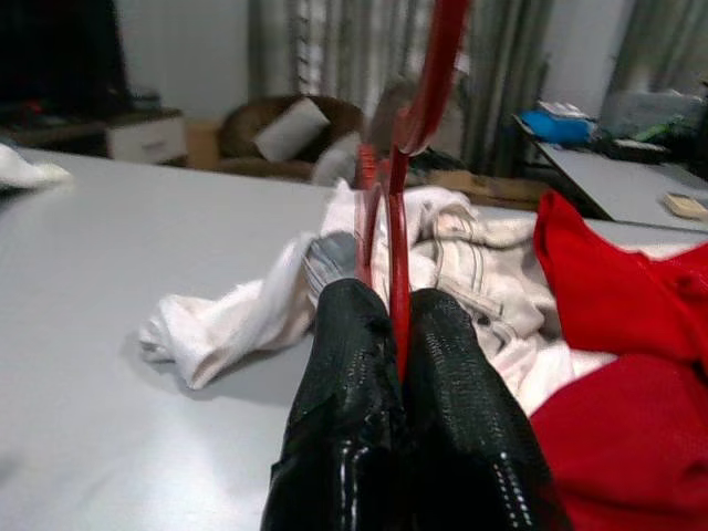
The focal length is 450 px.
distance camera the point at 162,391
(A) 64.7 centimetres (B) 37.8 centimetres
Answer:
B
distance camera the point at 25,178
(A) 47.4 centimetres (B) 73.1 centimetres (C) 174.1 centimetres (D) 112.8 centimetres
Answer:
B
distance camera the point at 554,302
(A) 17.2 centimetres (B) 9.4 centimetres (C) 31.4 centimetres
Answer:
C
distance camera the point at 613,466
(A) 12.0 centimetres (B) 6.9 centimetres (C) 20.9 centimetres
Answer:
C
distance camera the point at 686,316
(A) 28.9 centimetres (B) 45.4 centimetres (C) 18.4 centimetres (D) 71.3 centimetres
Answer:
A
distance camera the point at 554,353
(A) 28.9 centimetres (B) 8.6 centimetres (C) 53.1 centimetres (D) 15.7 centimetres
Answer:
A
